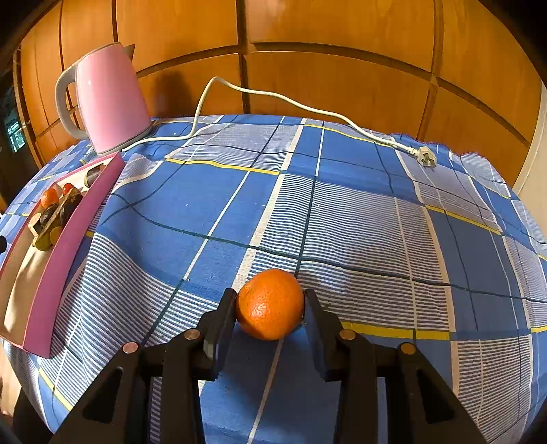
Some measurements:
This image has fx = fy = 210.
Prompt: If you pull the plug toward the centre of the photo, on which side of it are you, left or right?
a: left b: right
Response: a

Prompt: If a cursor that belongs on the orange located at 270,301 sat on the pink electric kettle instead, which way would it be off, left or right?
a: left b: right
Response: a

Prompt: To slide the plug toward the centre of the photo, which side of it should I push, left or right?
a: left b: right
Response: b

Prompt: Which side edge, left or right, would the pink electric kettle leave the frame through if it took the shortest horizontal path out?
a: left b: right
Response: a

Prompt: Suppose a person claims the orange located at 270,301 is farther from the lens than the pink electric kettle. Is that person right or wrong?
a: right b: wrong
Response: b

Prompt: Dragging both straight at the camera, does the pink electric kettle reach it before the orange located at 270,301?
a: no b: yes
Response: a

